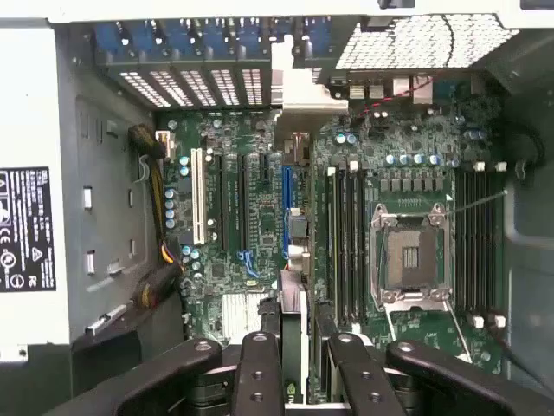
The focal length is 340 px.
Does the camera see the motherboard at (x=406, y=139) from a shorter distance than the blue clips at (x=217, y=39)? no
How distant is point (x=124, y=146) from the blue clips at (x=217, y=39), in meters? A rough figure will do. Close to 0.11 m.
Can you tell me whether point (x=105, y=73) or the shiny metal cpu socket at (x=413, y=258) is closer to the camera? Looks like point (x=105, y=73).
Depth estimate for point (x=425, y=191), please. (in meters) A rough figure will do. Its depth is about 0.32 m.
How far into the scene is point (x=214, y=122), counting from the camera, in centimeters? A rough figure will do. 32 cm.
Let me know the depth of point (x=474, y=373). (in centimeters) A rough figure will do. It's roughly 9 cm from the lens.
